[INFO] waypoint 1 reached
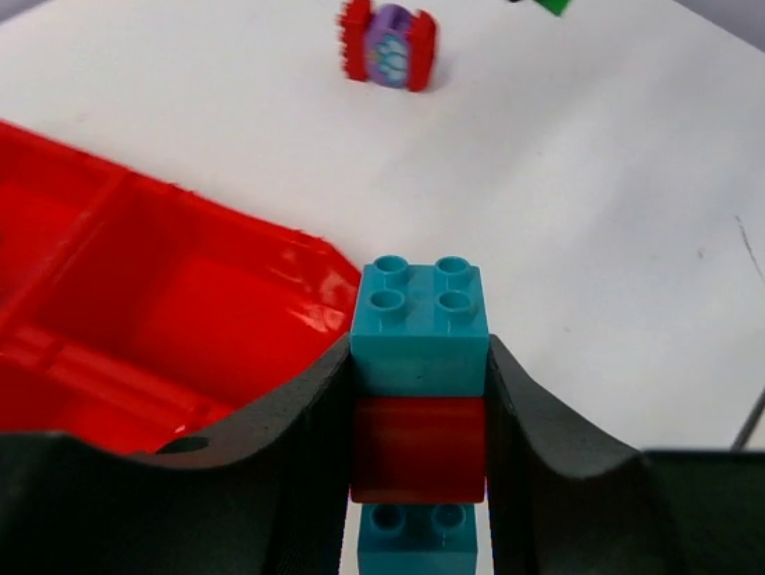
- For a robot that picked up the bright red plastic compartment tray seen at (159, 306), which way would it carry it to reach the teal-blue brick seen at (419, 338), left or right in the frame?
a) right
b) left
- a) right
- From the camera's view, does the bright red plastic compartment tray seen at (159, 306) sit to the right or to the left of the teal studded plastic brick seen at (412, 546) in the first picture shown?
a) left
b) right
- a) left
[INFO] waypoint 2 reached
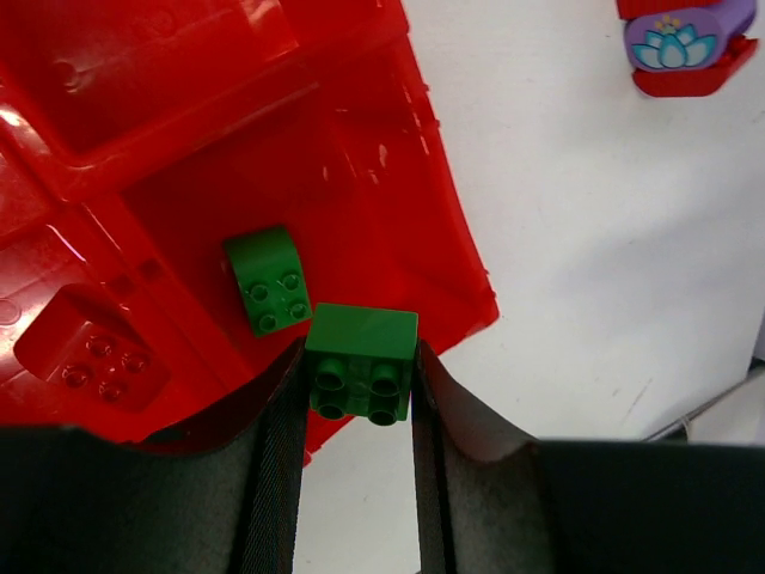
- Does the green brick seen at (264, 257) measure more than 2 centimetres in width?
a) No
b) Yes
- b) Yes
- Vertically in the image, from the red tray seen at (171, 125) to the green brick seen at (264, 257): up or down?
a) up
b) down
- b) down
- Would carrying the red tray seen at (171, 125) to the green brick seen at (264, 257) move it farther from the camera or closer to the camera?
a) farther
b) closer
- a) farther
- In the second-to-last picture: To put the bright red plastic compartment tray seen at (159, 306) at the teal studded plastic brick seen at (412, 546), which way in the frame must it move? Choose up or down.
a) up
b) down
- b) down
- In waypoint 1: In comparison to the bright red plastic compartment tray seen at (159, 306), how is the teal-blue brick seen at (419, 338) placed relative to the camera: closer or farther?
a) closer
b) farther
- a) closer
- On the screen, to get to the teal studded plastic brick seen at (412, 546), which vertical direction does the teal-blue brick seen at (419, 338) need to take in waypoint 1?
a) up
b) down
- b) down
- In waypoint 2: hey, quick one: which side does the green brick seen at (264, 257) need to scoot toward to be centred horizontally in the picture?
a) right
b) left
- a) right
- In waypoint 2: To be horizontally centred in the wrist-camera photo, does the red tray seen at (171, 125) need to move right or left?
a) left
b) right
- b) right
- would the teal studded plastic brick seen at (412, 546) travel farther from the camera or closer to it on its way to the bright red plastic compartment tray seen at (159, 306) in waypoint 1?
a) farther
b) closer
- a) farther
